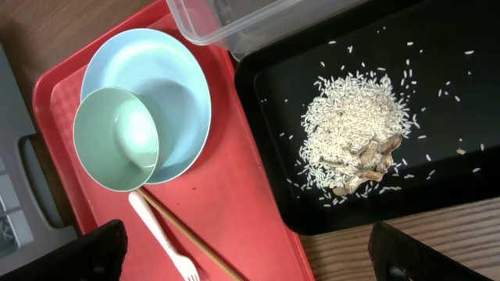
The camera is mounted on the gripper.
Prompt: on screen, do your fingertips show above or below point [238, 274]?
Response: The fingertips appear above point [238, 274] in the image.

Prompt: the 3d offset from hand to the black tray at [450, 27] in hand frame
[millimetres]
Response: You'd move 181 mm to the right, 69 mm up and 177 mm forward.

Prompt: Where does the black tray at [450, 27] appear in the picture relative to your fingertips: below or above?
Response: In the picture, the black tray at [450, 27] is above the fingertips.

